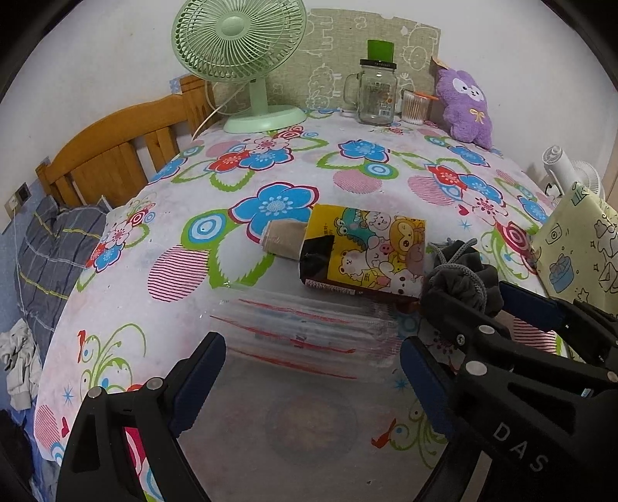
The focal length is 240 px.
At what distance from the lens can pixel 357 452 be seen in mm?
91

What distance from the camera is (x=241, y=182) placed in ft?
0.821

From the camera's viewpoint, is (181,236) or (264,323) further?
(181,236)

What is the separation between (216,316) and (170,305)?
0.041 meters

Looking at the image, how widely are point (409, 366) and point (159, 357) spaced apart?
0.145 m

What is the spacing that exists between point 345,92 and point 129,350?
2.060 ft

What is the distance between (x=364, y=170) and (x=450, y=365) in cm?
22.9

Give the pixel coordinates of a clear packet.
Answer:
[301, 328]

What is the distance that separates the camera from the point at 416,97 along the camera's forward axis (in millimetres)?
384

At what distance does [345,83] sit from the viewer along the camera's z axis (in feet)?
1.441

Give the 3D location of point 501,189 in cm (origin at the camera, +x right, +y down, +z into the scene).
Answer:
(28.5, -12.1, 25.7)

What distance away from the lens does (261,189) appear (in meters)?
0.237

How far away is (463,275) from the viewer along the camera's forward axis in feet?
0.364

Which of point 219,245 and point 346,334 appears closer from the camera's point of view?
point 346,334

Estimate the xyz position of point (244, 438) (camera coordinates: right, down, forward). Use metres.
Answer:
(-0.035, 0.086, 0.096)

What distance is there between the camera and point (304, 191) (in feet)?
0.758

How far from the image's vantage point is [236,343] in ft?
0.431

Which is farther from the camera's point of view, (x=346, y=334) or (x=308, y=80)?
(x=308, y=80)
